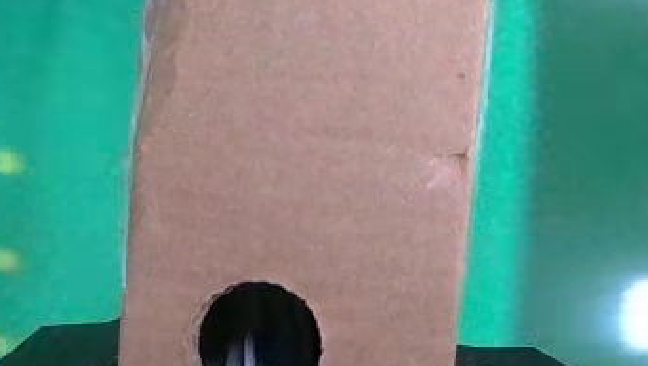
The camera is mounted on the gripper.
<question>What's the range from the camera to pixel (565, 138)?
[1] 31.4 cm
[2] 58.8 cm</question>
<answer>[2]</answer>
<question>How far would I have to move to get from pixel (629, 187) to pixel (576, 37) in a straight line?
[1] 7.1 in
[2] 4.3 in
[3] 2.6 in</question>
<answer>[2]</answer>
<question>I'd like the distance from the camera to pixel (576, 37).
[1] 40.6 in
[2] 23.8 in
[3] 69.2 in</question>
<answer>[2]</answer>
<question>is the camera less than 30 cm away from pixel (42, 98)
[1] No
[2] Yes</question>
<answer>[1]</answer>
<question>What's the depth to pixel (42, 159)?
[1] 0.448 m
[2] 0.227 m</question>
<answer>[1]</answer>
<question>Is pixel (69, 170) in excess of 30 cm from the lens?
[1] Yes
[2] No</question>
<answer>[1]</answer>
